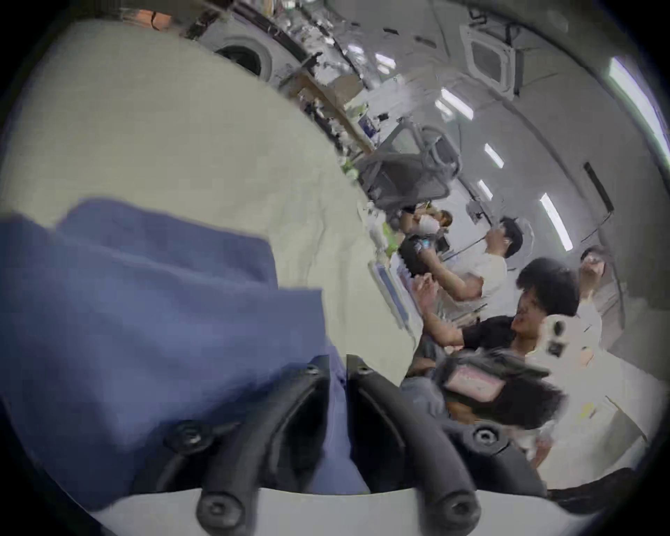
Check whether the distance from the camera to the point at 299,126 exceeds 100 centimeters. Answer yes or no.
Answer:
No.
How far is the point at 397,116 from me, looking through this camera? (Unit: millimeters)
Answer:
5171 millimeters.
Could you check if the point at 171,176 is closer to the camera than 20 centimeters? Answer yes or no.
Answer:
Yes.
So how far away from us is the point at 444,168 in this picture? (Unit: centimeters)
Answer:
88.4 centimeters.
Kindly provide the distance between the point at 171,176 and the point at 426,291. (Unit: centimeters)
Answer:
69.7 centimeters.
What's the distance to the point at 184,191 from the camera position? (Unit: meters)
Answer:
0.122 meters.
